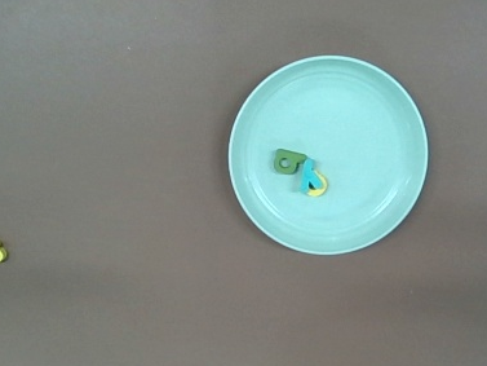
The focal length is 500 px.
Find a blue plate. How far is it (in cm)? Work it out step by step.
Pixel: (337, 110)
Endpoints: (328, 56), (328, 254)
Apparent span = 254 - 56 = 198 px
Actual span ≈ 19.9 cm
Distance = focal length · actual span / apparent span = 500 · 19.9 / 198 = 50.3 cm
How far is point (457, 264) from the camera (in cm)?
55.6
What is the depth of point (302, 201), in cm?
53.2
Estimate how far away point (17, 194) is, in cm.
53.7
